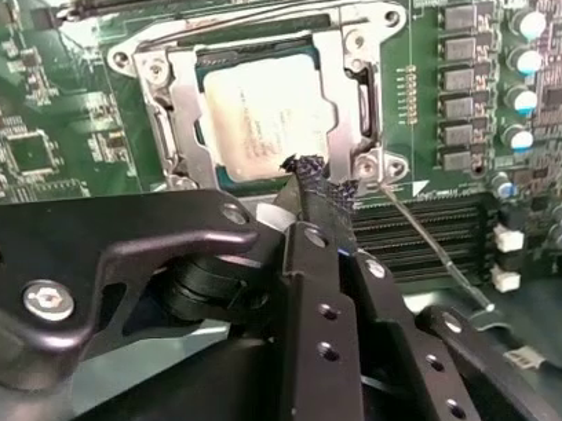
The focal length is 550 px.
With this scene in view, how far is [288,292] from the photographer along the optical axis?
0.310 feet

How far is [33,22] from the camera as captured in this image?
0.611 ft

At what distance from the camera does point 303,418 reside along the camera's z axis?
0.215 ft

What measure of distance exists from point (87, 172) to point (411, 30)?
131mm

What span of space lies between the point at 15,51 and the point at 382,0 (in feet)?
0.42

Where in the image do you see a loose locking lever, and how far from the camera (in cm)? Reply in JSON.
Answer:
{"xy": [426, 238], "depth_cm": 22.5}

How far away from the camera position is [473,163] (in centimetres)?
21.3

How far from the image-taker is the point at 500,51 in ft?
0.64

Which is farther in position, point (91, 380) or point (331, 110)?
point (91, 380)

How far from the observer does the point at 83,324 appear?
0.07 meters

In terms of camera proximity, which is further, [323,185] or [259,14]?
[259,14]

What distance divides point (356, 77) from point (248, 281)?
0.362ft

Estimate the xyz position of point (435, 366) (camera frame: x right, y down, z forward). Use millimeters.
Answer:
(27, 27, 94)

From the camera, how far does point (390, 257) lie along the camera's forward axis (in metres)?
0.23

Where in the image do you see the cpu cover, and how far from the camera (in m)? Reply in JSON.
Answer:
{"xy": [177, 105], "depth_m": 0.194}

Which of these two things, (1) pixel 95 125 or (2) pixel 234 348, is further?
(1) pixel 95 125

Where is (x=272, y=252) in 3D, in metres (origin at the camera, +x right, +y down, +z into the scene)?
(-0.002, 0.009, 0.116)

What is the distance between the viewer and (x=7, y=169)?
0.21 m

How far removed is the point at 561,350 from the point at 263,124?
141mm
